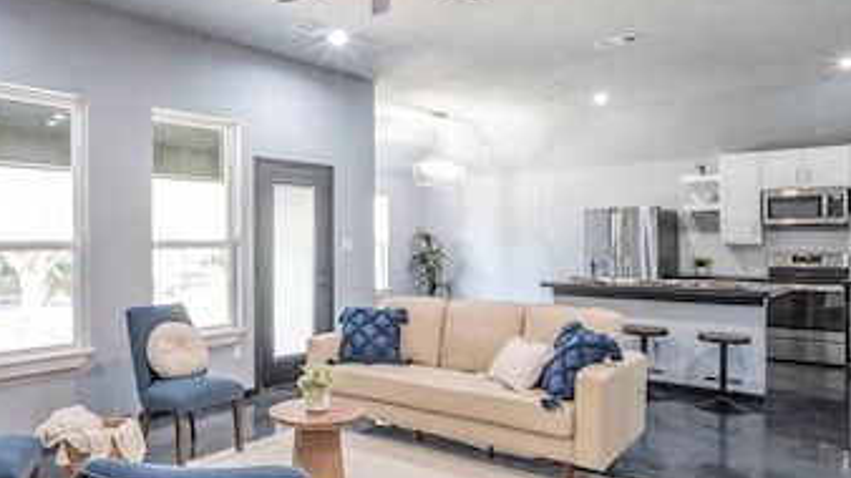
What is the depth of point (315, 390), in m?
3.156
